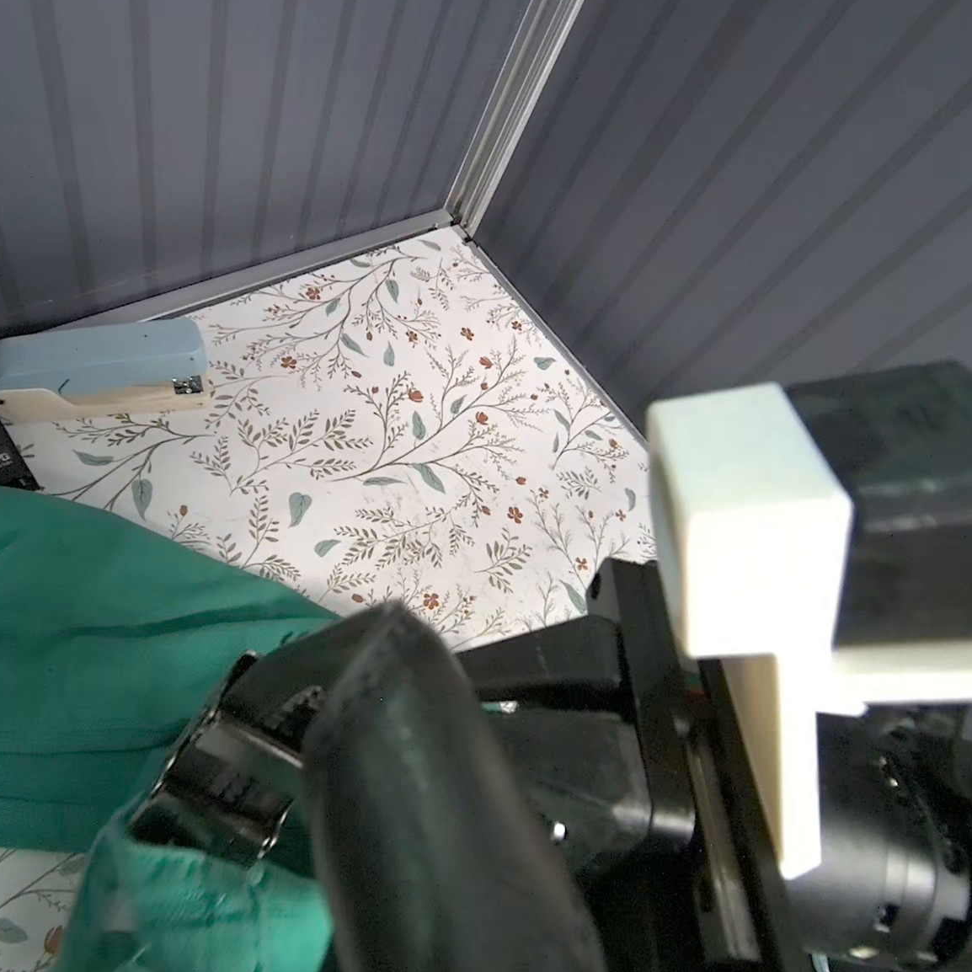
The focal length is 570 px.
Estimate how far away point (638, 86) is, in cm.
57.2
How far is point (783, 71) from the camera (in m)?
0.489
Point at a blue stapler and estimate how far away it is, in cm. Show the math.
Position in the image: (114, 366)
Edges: (91, 326), (99, 414)
Apparent size = √((99 - 91)² + (414 - 326)²) = 88 px
Real size ≈ 6.3 cm
Distance from the camera = focal length × real size / apparent size = 570 × 6.3 / 88 = 40.8 cm
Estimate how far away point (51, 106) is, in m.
0.363
